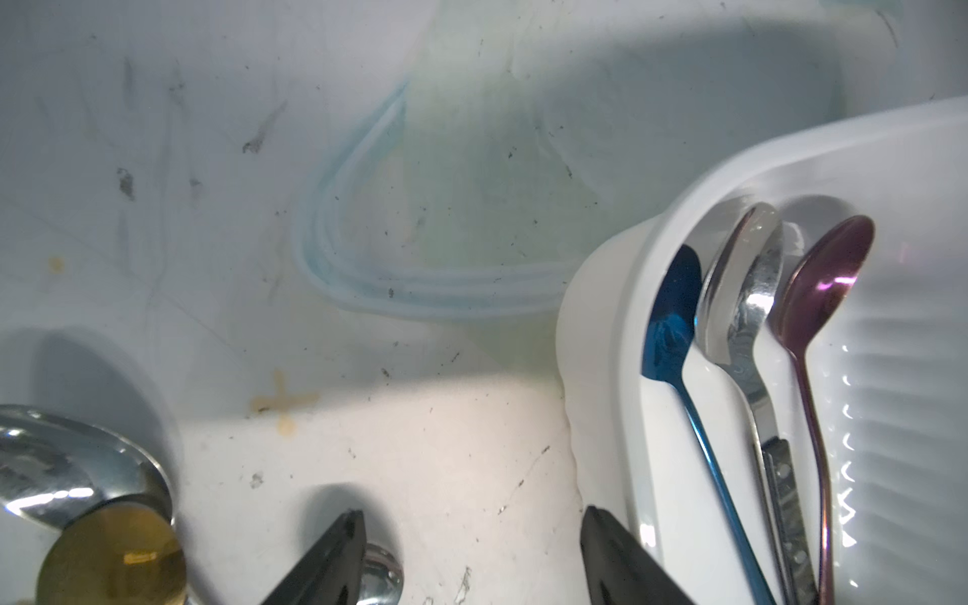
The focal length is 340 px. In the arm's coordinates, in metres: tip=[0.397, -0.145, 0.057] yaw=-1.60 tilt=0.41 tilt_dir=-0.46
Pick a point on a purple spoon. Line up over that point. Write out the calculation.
Purple spoon: pixel (825, 276)
Going straight down, the gripper lands at: (456, 437)
Offset right in the image ≈ 0.136 m
Offset up in the image ≈ 0.061 m
Image right, in the arm's axes = (cos(yaw), sin(yaw)) = (cos(-1.60), sin(-1.60)) = (-0.029, -1.000)
Image up, in the arm's axes = (-sin(yaw), cos(yaw)) = (1.000, -0.029)
Move = offset right · image right + offset up · image up = 0.136 · (-0.029, -1.000) + 0.061 · (1.000, -0.029) = (0.057, -0.138) m
Target = tip + move = (0.397, -0.145) + (0.057, -0.138) = (0.454, -0.283) m
Distance to move = √(0.057² + (-0.138)²) = 0.149 m
Lined up to begin with (within 0.02 m)? 0.149 ≥ 0.02, so no
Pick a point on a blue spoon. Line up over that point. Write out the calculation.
Blue spoon: pixel (670, 330)
Going straight down, the gripper lands at: (456, 437)
Offset right in the image ≈ 0.077 m
Offset up in the image ≈ 0.041 m
Image right, in the arm's axes = (cos(yaw), sin(yaw)) = (cos(-1.60), sin(-1.60)) = (-0.029, -1.000)
Image up, in the arm's axes = (-sin(yaw), cos(yaw)) = (1.000, -0.029)
Move = offset right · image right + offset up · image up = 0.077 · (-0.029, -1.000) + 0.041 · (1.000, -0.029) = (0.039, -0.078) m
Target = tip + move = (0.397, -0.145) + (0.039, -0.078) = (0.436, -0.223) m
Distance to move = √(0.039² + (-0.078)²) = 0.087 m
Lined up to begin with (within 0.02 m)? 0.087 ≥ 0.02, so no
